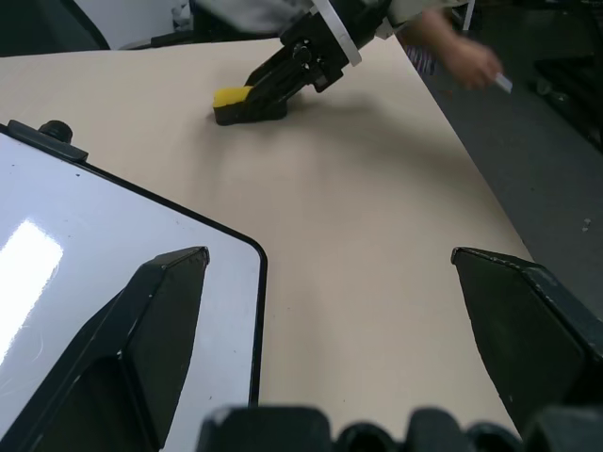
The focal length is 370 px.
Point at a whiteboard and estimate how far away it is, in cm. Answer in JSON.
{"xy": [78, 233], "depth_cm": 17.1}
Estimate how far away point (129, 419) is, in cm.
6.4
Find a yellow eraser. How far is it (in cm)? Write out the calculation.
Position in the image: (227, 96)
Edge pixels: (214, 99), (250, 90)
Apparent span = √((250 − 214)² + (99 − 90)²) = 37 px
Real span ≈ 3.8 cm
Depth = focal length × real span / apparent span = 370 × 3.8 / 37 = 38.0 cm
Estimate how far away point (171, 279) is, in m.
0.076
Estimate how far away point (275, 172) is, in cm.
32.1
